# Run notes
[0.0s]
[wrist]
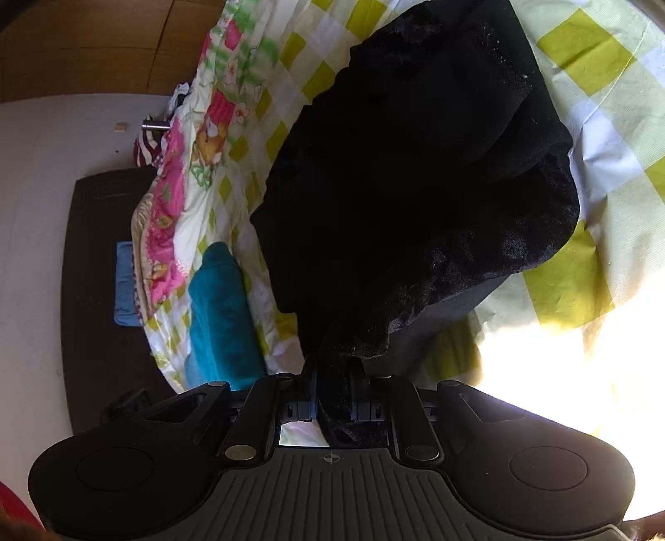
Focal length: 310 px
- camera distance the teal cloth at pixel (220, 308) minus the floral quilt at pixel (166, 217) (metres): -0.54
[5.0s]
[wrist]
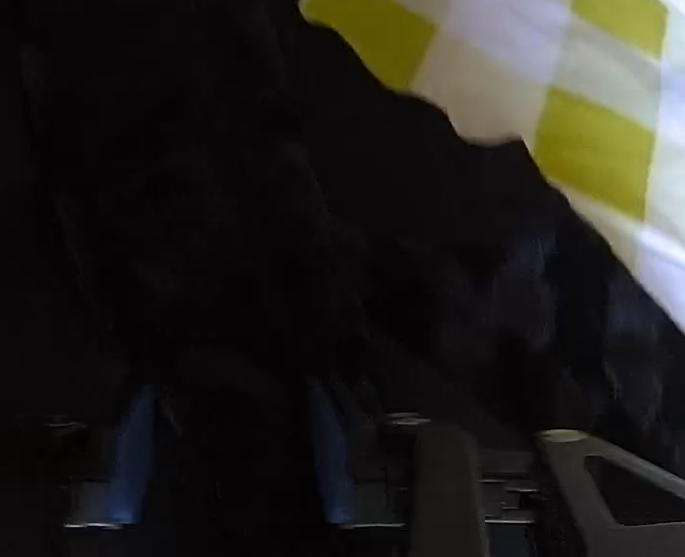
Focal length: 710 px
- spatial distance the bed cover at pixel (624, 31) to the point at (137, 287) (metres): 0.29
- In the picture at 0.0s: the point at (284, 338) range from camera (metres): 0.41
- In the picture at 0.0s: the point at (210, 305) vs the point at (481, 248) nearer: point at (481, 248)
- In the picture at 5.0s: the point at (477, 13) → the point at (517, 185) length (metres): 0.11
